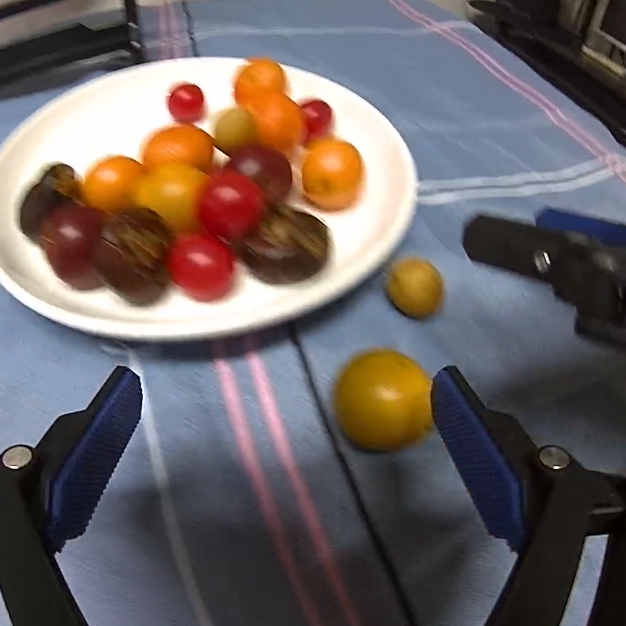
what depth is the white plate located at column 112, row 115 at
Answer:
28.0 centimetres
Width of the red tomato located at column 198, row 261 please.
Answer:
3.1 centimetres
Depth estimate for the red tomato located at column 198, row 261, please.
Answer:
17.3 centimetres
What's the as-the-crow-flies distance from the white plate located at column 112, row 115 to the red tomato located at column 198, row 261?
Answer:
17.9 centimetres
